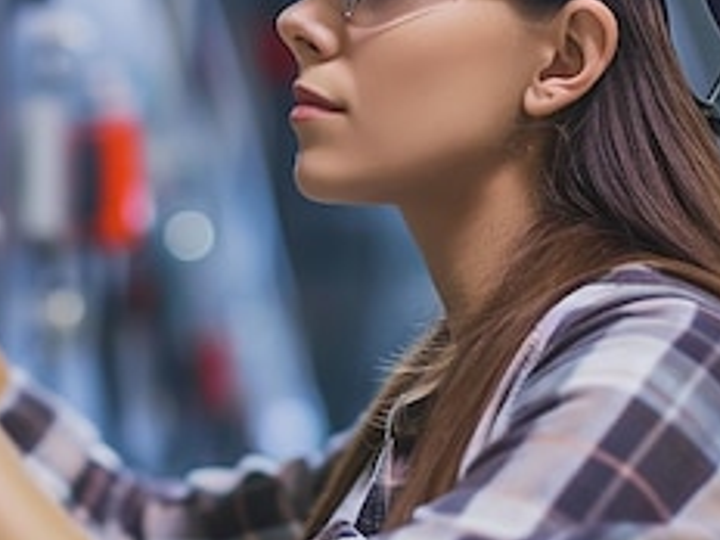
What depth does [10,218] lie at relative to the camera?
223 centimetres

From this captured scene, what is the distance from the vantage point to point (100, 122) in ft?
11.7

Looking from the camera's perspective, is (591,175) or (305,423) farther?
(305,423)

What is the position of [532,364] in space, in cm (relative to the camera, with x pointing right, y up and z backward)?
(10, -5, -122)

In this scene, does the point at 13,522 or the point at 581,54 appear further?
the point at 581,54

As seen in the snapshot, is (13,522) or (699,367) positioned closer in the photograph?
(13,522)

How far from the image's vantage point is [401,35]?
54.9 inches

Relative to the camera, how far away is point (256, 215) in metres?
6.97

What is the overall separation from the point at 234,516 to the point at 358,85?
0.54 m

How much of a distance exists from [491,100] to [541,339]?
230 millimetres

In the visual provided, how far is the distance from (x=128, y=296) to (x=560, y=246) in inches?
115

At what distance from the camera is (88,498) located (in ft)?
6.01

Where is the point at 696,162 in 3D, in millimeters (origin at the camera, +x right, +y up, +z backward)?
(217, 70, -1394)

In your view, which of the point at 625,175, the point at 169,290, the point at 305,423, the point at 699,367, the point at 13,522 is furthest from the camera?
the point at 305,423

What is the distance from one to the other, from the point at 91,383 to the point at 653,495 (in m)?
2.48

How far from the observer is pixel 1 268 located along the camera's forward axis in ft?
6.69

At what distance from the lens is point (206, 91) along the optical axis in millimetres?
5300

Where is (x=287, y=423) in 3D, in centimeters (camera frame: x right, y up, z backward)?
(-29, -62, -846)

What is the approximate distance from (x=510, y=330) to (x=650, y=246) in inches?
5.3

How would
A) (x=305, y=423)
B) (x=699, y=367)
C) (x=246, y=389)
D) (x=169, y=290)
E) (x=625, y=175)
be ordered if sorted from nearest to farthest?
(x=699, y=367) < (x=625, y=175) < (x=169, y=290) < (x=246, y=389) < (x=305, y=423)

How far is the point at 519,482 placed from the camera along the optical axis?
1036 mm

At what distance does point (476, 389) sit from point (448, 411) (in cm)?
2

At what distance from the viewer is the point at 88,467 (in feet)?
6.04
